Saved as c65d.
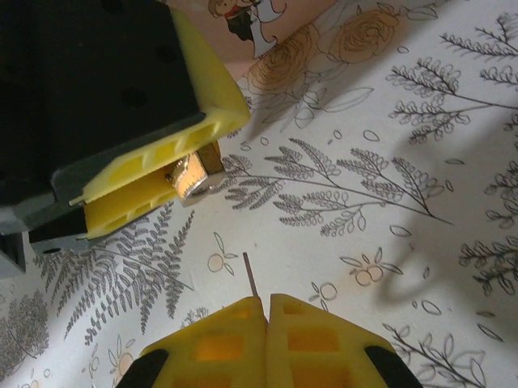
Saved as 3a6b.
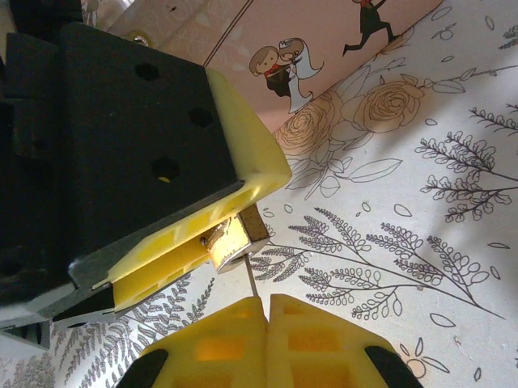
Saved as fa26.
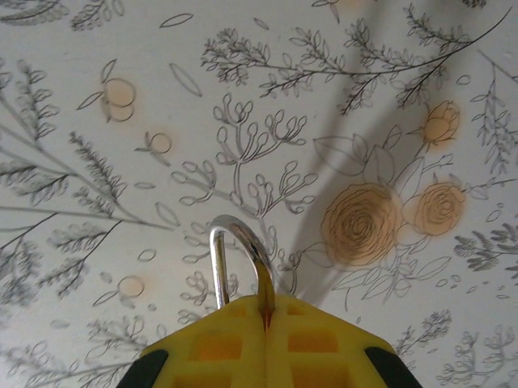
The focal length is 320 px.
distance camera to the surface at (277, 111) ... 0.116 m
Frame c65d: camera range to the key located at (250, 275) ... 0.124 m
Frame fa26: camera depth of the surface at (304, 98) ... 0.117 m
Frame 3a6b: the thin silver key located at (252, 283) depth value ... 0.133 m
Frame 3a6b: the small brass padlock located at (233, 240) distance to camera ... 0.091 m
